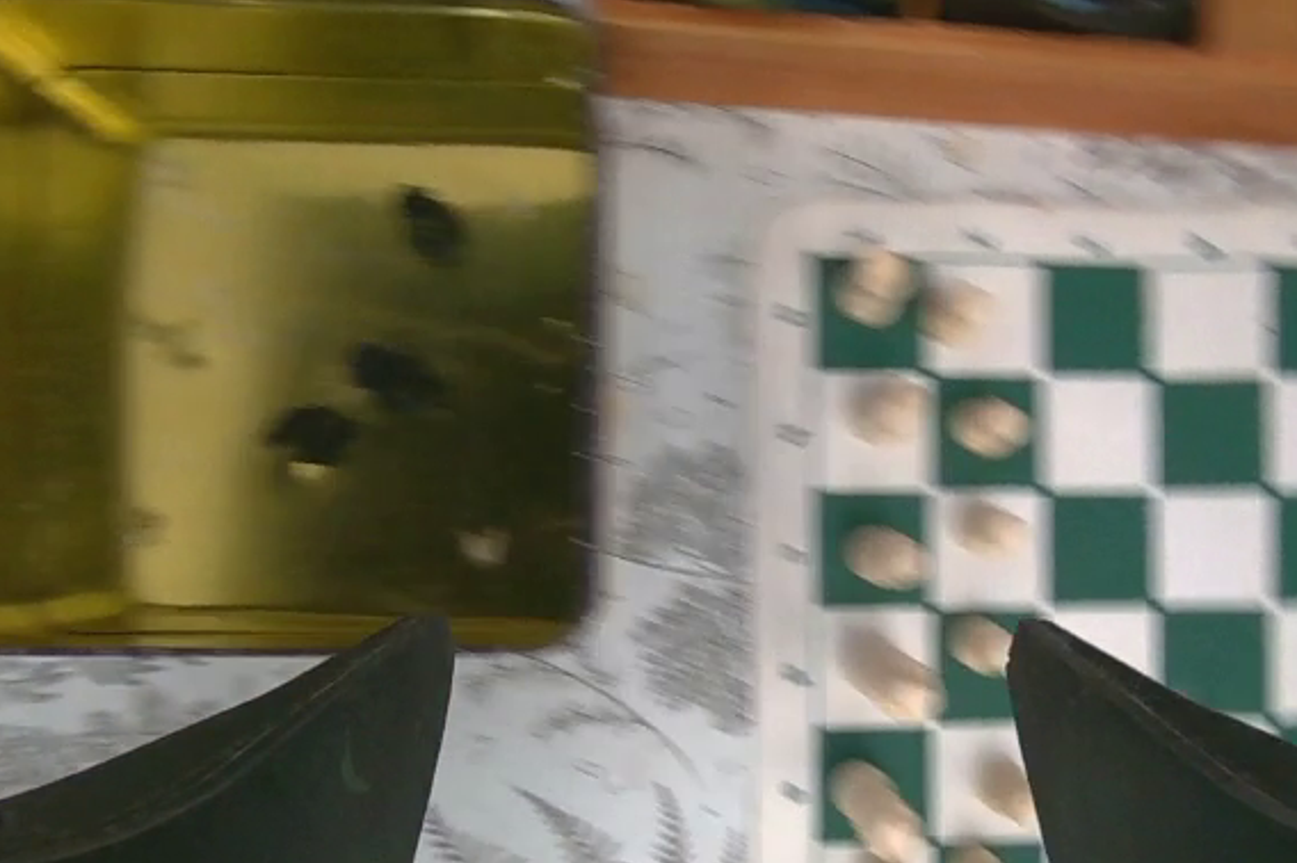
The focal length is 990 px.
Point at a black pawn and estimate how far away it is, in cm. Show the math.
Pixel: (398, 380)
Opposite edges: (354, 347), (430, 405)
Span in pixels = √((430 − 354)² + (405 − 347)²) = 96 px
True span ≈ 2.9 cm
Depth = focal length × true span / span in pixels = 990 × 2.9 / 96 = 29.9 cm
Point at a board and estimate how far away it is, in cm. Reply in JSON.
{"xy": [1259, 370], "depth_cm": 31.9}
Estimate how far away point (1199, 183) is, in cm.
32.0
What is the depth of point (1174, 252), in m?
0.318
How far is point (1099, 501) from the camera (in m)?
0.314
